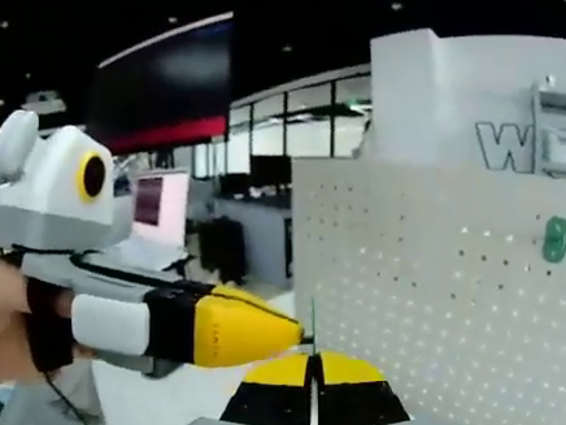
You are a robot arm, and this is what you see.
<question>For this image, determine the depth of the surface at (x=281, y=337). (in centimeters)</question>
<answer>About 10.8 centimeters.</answer>
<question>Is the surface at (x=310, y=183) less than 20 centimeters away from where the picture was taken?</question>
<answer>No</answer>
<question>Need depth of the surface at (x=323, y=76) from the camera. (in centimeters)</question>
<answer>I'd estimate 389.5 centimeters.</answer>
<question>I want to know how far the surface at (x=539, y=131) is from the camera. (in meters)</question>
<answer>Approximately 1.218 meters.</answer>
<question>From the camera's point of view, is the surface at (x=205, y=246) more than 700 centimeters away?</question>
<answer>No</answer>
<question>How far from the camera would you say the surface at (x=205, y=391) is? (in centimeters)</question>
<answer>Around 39.3 centimeters.</answer>
